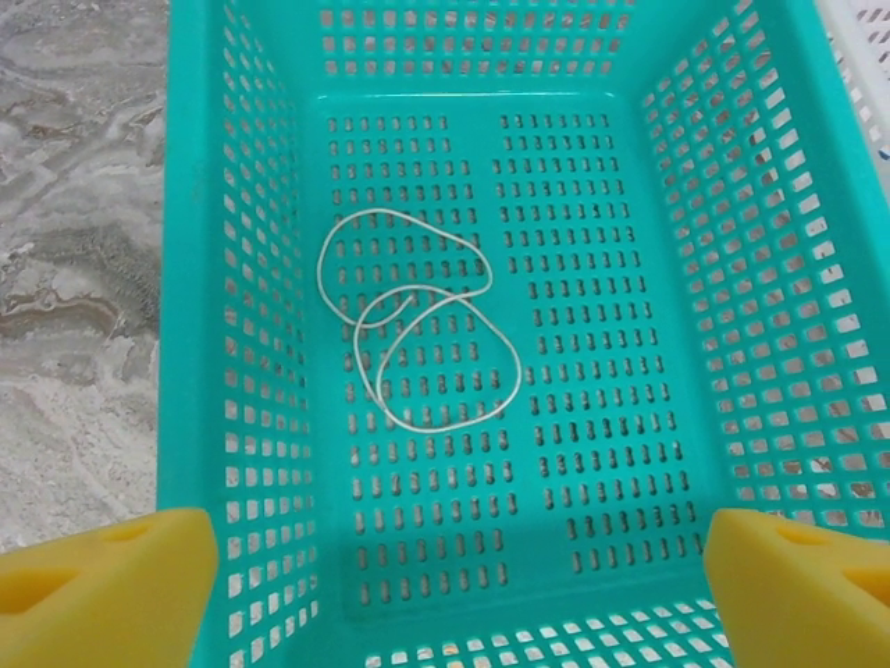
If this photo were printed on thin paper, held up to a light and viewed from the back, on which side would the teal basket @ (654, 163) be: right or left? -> left
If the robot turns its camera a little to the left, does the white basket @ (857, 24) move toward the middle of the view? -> no
